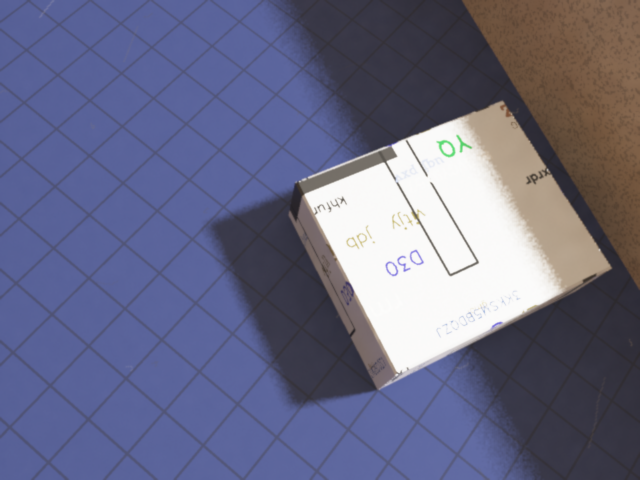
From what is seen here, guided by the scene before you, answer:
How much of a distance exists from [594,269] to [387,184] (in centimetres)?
7.1

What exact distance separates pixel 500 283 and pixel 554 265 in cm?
1.9

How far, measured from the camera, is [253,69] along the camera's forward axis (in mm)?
259

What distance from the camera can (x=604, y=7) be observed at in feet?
0.699

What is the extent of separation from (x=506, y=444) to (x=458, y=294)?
5.4 cm

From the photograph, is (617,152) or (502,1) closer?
(617,152)

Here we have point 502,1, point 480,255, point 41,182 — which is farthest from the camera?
point 502,1

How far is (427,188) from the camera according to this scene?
0.716 feet

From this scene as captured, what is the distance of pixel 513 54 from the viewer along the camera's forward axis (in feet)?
0.868

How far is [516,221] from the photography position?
21.8 cm

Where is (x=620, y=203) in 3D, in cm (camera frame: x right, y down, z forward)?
(10.6, -1.3, 23.8)

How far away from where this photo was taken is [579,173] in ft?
0.830

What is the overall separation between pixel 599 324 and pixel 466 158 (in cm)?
7.7

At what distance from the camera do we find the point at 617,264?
0.247 metres

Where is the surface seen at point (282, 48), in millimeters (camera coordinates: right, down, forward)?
(-15, -75, 264)

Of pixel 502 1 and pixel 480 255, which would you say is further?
pixel 502 1

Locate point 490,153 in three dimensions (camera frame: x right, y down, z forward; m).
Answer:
(0.057, -0.029, 0.226)

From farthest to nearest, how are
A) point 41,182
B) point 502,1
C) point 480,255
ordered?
point 502,1, point 41,182, point 480,255

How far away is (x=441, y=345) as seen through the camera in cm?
20.0

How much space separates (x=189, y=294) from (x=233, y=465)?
0.185 ft

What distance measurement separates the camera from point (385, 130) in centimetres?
25.6

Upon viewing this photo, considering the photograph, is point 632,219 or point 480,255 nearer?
point 480,255

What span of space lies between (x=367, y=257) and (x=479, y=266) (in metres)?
0.035
